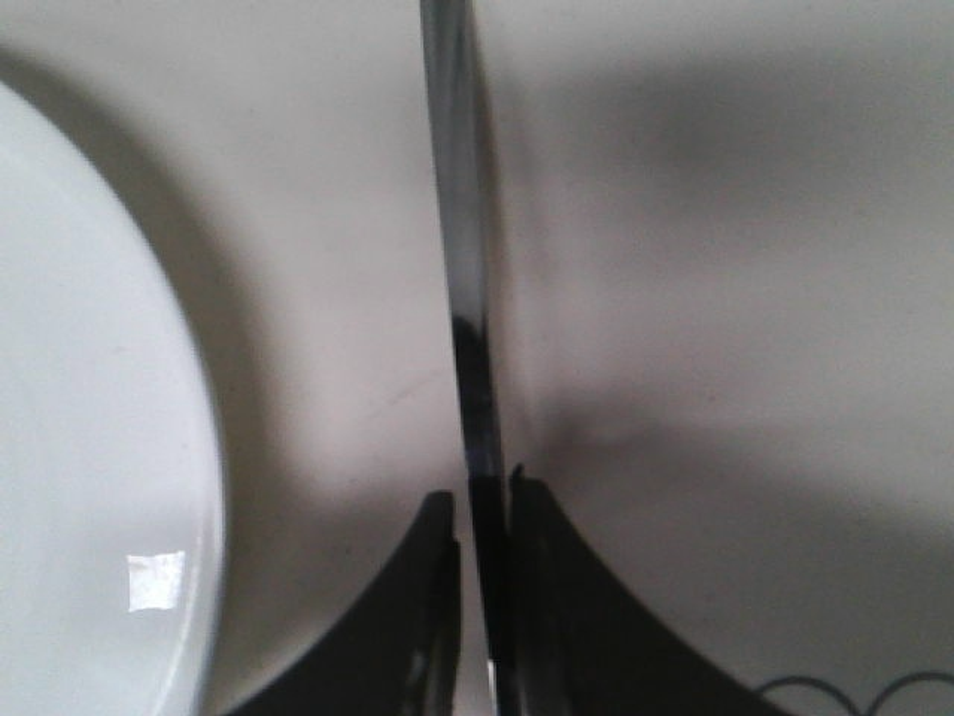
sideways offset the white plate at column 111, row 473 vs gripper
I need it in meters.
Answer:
left 0.070 m
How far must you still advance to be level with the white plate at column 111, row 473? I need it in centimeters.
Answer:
2.2 cm
